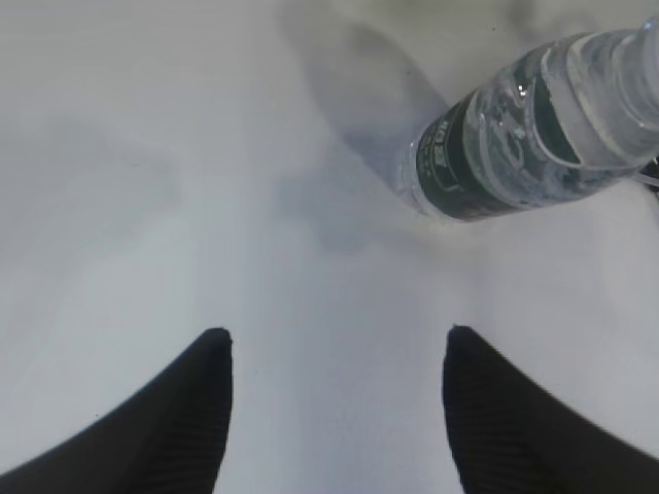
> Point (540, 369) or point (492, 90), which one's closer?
point (492, 90)
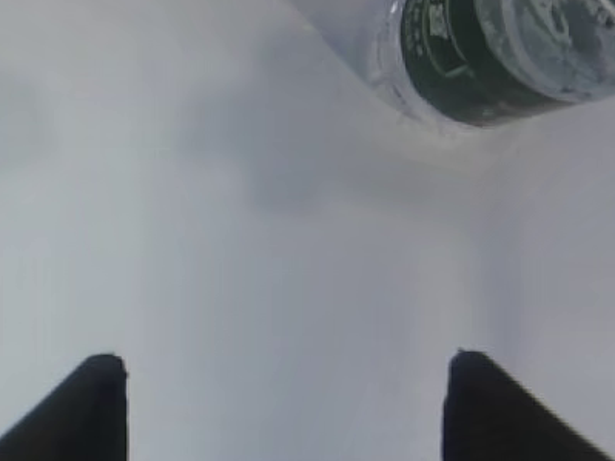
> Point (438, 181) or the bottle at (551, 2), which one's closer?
the bottle at (551, 2)
